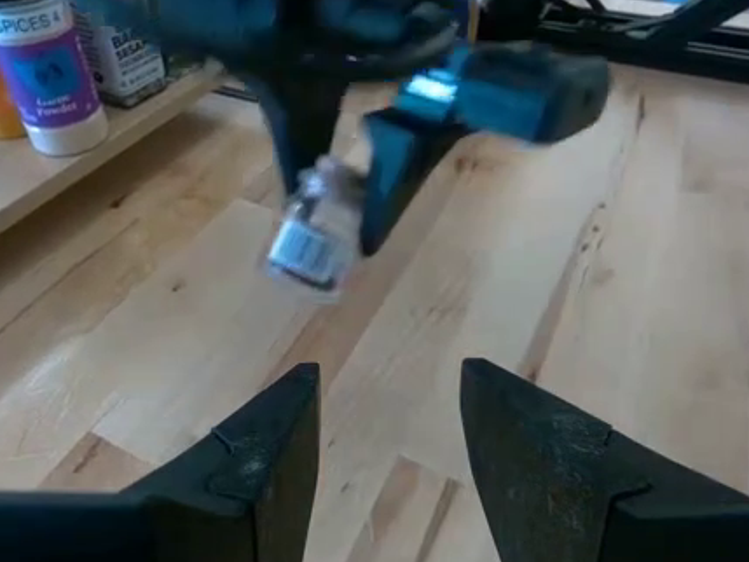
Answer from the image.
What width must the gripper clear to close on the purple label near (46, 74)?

roughly 4.4 cm

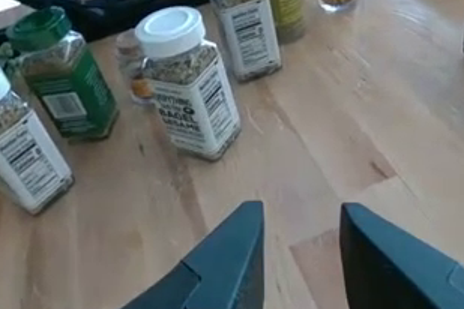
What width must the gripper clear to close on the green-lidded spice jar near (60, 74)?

roughly 5.3 cm

